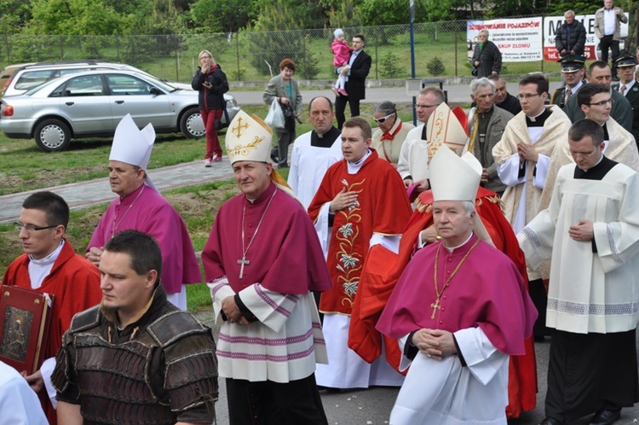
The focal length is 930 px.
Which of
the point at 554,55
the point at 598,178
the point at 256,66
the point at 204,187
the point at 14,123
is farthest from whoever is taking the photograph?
the point at 256,66

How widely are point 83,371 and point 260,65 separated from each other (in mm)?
29359

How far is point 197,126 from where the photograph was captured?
19719mm

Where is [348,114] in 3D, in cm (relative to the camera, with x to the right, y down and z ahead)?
(72, -240, 2284)

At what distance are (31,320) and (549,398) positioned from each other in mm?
3568

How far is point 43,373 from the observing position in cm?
450

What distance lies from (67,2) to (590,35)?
2259cm

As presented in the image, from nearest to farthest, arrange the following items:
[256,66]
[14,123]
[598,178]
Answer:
[598,178] → [14,123] → [256,66]

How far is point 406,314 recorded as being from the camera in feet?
16.5

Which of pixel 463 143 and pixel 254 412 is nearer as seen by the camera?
pixel 254 412

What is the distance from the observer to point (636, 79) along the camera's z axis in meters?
11.5

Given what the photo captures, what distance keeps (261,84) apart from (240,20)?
49.3 feet

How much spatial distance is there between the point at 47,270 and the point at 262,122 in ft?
5.79

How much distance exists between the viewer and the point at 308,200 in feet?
27.4

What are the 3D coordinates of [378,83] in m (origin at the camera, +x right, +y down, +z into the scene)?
(1.94, -4.22, 30.31)

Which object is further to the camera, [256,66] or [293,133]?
[256,66]

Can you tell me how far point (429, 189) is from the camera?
7.19 m

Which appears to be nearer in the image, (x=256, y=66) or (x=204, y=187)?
(x=204, y=187)

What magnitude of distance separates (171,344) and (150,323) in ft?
0.48

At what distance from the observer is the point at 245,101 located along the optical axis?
92.0 ft

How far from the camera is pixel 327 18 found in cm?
4112

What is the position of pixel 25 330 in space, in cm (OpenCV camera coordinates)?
(-146, 59, 462)

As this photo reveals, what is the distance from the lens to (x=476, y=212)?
5680mm
